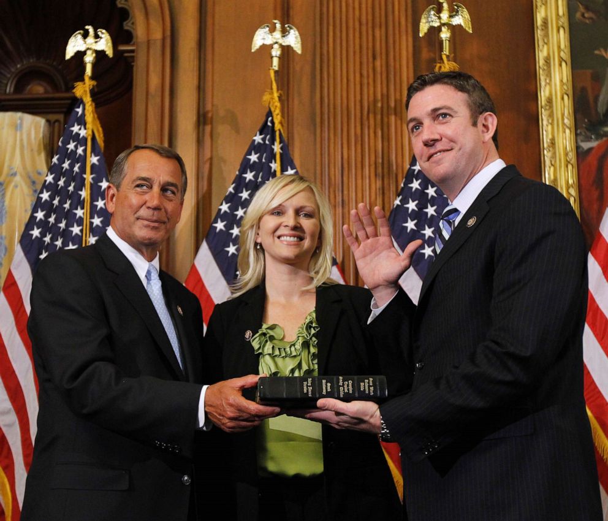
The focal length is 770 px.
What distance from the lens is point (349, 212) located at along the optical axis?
4.91 m

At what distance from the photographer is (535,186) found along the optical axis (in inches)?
83.7

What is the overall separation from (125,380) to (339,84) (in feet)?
10.4

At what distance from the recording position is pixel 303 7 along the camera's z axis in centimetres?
524

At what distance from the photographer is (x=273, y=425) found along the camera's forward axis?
292 cm

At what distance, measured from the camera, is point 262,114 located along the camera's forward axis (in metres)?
5.14

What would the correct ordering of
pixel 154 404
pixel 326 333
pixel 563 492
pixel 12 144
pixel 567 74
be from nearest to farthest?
pixel 563 492, pixel 154 404, pixel 326 333, pixel 567 74, pixel 12 144

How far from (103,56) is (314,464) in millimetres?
4570

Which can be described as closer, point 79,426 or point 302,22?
point 79,426

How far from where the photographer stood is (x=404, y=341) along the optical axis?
2643 mm

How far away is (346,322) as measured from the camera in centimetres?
308

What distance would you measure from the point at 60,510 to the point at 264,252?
1474mm

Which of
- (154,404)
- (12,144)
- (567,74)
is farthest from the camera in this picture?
(12,144)

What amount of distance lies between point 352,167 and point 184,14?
5.31 feet

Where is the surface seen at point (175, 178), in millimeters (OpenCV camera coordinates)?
(-531, -338, 3162)

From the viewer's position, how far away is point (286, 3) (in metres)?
5.27

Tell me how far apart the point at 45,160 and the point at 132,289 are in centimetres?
358

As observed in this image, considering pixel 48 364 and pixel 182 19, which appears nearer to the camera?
pixel 48 364

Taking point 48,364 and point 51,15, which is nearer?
point 48,364

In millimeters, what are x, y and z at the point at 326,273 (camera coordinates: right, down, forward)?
(98, 58, 3344)

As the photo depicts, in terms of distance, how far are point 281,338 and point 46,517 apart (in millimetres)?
1113

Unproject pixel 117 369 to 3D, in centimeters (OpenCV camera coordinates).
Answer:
(-60, 35, 244)

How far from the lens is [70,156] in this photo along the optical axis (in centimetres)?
496
